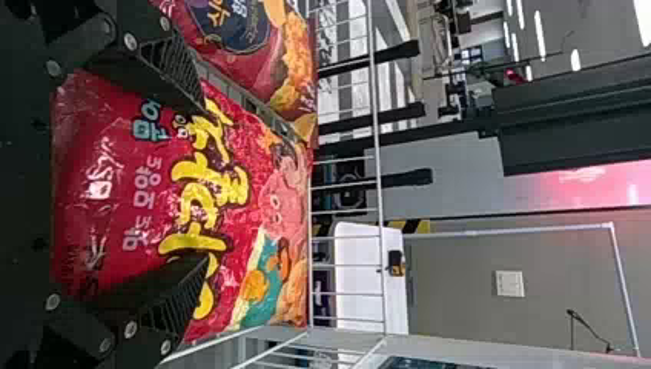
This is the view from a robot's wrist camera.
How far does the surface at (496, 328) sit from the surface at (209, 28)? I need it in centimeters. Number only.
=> 184.6
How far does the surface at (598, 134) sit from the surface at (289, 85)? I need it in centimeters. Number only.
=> 115.5
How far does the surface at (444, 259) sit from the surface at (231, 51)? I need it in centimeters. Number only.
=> 178.5
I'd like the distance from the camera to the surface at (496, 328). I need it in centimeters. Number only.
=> 160.5
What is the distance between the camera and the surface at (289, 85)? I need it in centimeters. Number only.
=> 26.3
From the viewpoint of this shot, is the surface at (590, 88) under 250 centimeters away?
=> yep
